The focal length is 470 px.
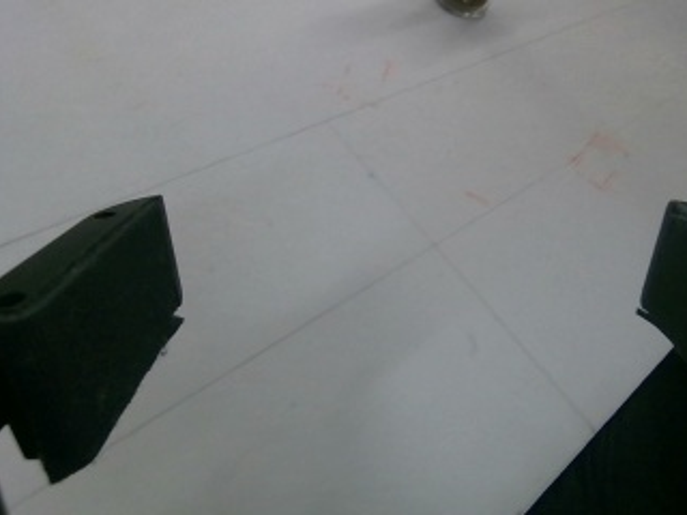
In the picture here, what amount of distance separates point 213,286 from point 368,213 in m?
0.080

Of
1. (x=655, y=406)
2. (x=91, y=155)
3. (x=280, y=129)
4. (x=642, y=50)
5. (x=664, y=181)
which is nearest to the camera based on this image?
(x=655, y=406)

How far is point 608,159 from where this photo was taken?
0.276m

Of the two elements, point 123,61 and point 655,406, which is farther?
point 123,61

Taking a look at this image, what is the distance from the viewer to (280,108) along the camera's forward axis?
25.6cm

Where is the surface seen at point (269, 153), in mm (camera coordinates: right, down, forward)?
(-37, -53, 239)

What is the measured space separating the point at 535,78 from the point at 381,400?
0.244m

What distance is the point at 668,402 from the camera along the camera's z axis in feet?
0.647

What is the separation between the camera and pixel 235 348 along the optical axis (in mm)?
186

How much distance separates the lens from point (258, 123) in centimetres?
24.8

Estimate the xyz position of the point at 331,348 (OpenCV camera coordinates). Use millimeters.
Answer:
(-4, 37, 192)

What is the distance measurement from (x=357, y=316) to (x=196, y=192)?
0.094m

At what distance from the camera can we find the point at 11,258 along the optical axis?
193 millimetres

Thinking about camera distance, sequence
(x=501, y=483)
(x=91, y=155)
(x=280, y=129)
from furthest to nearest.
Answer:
(x=280, y=129) → (x=91, y=155) → (x=501, y=483)

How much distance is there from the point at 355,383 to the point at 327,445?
0.026m

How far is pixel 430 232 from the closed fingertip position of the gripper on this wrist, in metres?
0.126

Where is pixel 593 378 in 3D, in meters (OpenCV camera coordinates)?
(0.113, 0.055, 0.201)

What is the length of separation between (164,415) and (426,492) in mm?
99

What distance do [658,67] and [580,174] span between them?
0.513 feet

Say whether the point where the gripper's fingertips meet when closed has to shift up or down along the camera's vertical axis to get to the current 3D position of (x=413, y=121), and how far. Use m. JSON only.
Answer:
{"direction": "up", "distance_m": 0.074}

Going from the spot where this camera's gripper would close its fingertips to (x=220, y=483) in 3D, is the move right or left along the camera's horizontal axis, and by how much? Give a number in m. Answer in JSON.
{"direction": "left", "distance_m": 0.055}

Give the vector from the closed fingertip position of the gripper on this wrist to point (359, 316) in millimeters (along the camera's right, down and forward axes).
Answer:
(-7, 30, 94)

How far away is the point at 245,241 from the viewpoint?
21.2 centimetres

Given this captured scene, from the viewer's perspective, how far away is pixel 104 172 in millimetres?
219

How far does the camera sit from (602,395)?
0.198m

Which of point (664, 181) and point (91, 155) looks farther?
point (664, 181)

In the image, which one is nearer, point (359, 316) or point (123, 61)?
point (359, 316)
